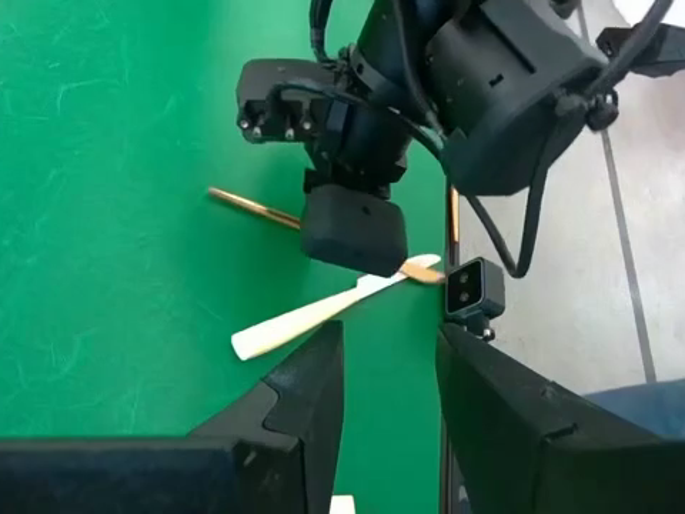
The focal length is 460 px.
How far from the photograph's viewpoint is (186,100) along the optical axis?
1.197 ft

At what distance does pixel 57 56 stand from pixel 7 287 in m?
0.17

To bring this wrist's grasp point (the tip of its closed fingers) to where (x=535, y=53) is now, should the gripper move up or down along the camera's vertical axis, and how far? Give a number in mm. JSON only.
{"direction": "up", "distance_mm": 101}

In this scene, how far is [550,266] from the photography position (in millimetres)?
1697

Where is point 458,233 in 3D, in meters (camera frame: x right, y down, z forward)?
(0.111, -0.022, 0.441)

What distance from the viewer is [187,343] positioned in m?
0.29

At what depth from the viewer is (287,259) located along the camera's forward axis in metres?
0.35

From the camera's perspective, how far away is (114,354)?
0.27 m

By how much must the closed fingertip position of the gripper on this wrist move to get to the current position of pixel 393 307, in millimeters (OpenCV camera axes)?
(29, 21, 265)

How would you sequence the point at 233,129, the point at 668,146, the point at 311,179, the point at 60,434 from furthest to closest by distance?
the point at 668,146, the point at 233,129, the point at 311,179, the point at 60,434

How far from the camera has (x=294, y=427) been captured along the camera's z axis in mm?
60

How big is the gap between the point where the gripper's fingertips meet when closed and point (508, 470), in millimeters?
45

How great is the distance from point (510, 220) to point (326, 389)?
1.73 m

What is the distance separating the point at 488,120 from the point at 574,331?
1.64 metres

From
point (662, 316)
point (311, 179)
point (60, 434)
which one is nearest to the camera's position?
point (60, 434)

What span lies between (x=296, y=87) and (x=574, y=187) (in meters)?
2.02

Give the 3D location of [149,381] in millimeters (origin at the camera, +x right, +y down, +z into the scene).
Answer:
(-113, 73, 271)

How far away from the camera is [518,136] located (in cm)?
19.0

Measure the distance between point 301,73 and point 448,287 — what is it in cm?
21.6

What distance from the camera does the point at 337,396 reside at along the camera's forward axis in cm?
8.7

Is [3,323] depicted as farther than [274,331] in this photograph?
No

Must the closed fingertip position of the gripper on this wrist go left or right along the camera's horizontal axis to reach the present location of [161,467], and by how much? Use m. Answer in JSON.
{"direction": "left", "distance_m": 0.026}

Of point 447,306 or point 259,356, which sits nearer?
point 259,356

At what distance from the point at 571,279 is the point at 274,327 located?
5.490 ft

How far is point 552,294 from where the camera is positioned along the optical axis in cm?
163.3

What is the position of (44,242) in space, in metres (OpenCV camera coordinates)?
(-0.177, -0.009, 0.276)

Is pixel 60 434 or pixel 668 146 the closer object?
pixel 60 434
